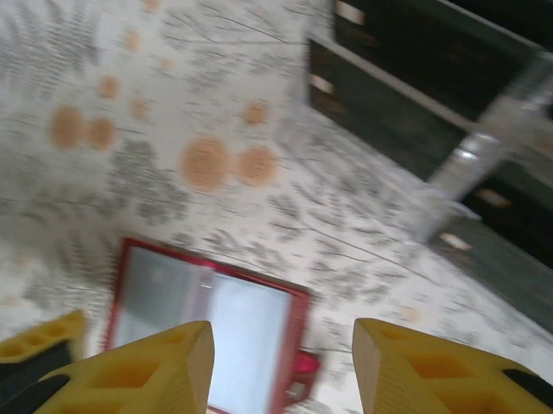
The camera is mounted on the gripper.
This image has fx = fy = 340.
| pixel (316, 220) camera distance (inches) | 8.9 |
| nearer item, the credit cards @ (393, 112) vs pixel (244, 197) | credit cards @ (393, 112) |
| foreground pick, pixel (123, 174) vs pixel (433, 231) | pixel (433, 231) |
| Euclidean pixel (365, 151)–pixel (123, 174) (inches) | 7.6 |
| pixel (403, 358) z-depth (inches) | 2.7 |
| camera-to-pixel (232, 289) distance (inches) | 9.6 |
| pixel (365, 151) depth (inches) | 8.6 |
